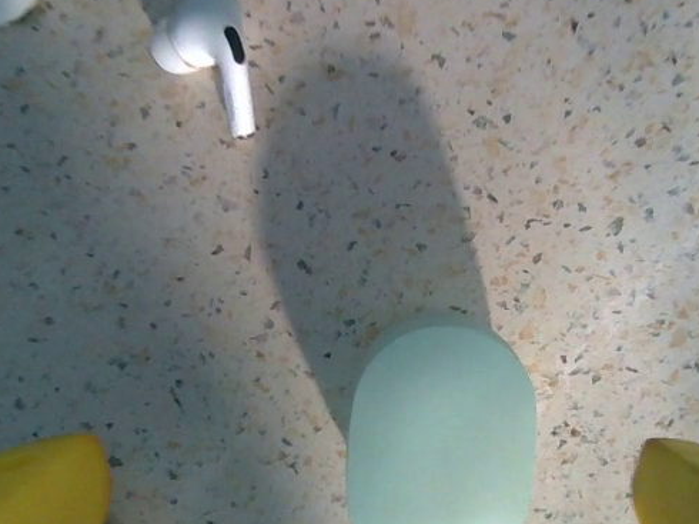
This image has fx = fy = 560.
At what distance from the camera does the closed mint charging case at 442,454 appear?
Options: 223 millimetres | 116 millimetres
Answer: 116 millimetres
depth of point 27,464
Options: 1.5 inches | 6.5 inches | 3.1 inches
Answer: 3.1 inches
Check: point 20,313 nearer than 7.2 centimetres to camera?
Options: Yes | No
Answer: No
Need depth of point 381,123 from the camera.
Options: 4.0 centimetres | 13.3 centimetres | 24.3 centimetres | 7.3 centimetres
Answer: 13.3 centimetres
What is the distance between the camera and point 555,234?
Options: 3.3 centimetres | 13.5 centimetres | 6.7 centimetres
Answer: 13.5 centimetres
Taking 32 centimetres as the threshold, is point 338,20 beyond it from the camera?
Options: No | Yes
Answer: No
